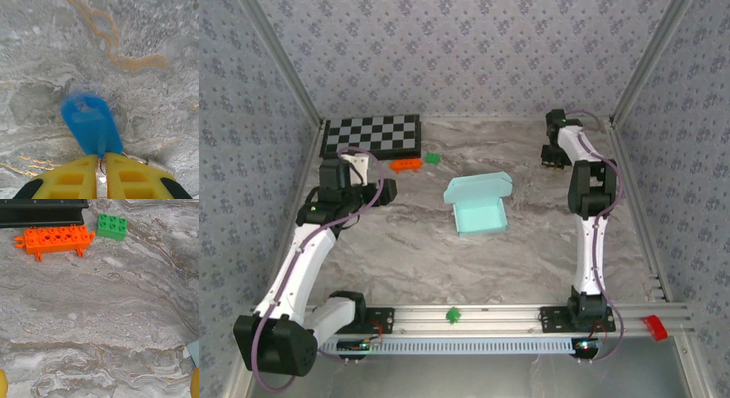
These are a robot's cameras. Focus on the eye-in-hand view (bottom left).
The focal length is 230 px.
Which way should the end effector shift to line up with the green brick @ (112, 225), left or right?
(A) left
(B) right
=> (B) right
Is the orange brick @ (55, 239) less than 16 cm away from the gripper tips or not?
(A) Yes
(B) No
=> (B) No
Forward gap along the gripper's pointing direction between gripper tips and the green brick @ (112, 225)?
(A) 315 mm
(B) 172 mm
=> (A) 315 mm
